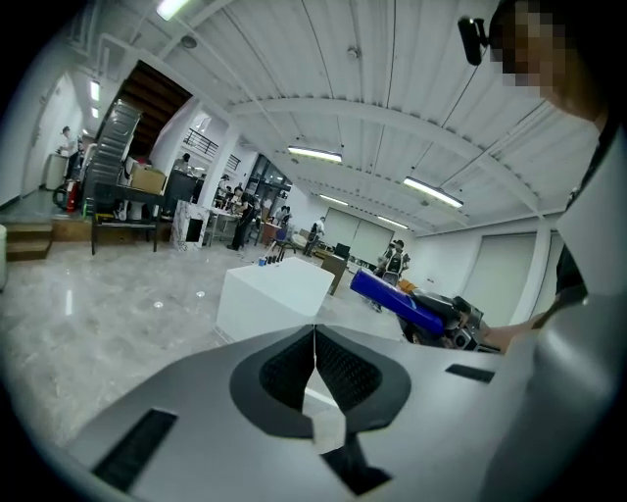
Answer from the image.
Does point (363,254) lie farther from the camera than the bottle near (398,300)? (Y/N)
Y

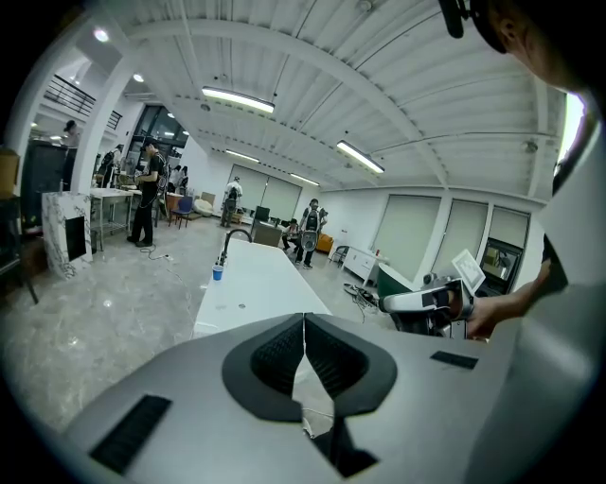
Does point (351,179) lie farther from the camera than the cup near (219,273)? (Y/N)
Y

